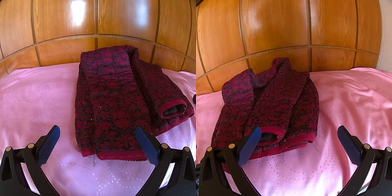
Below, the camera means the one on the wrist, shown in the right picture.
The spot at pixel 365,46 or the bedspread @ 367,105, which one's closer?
bedspread @ 367,105

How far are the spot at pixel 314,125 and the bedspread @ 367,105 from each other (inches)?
10.6

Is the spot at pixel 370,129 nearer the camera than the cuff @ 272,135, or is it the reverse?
cuff @ 272,135

